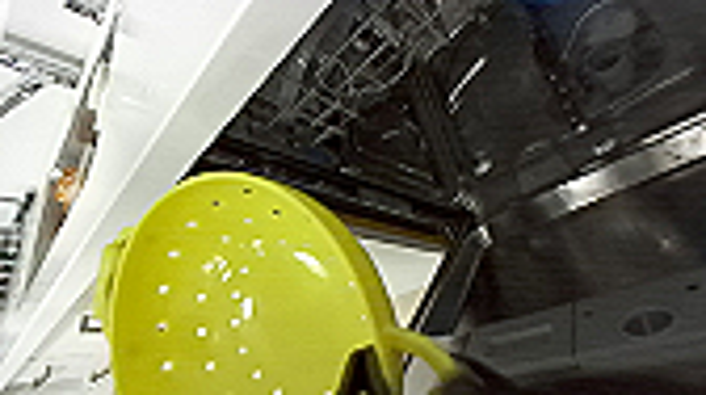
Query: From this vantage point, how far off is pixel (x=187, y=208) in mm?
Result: About 178 mm
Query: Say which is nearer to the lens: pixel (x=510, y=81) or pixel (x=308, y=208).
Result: Pixel (x=308, y=208)
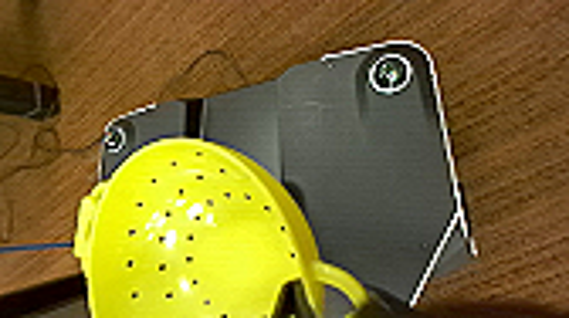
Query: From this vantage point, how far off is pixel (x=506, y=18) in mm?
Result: About 587 mm
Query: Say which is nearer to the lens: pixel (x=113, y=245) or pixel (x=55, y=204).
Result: Pixel (x=113, y=245)
